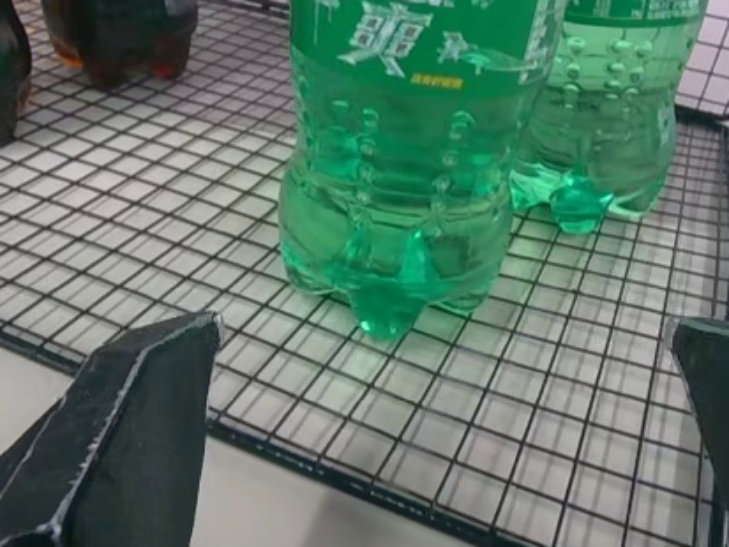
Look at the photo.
the green soda bottle at (x=413, y=66) camera depth:
6 in
